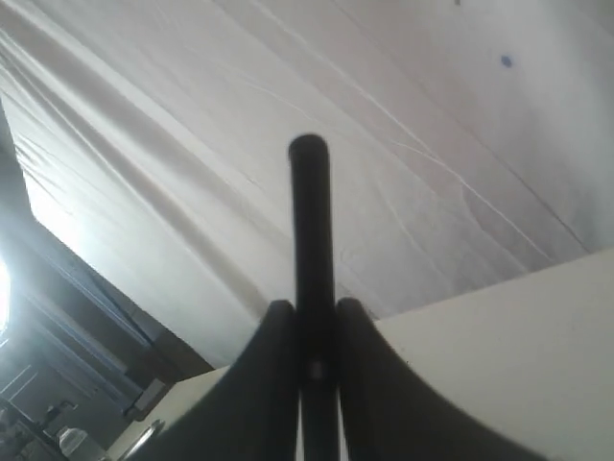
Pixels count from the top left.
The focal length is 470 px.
Is pixel column 406, row 247 more than 60 inches from where the picture was taken? No.
Can you estimate how far pixel column 595, row 326 is from the black handle at column 309, row 212? Reply in plain English. roughly 11.4 inches
How far into the scene is pixel column 515, row 317, counting from the camera? Reply in plain English. It's roughly 15.4 inches from the lens.
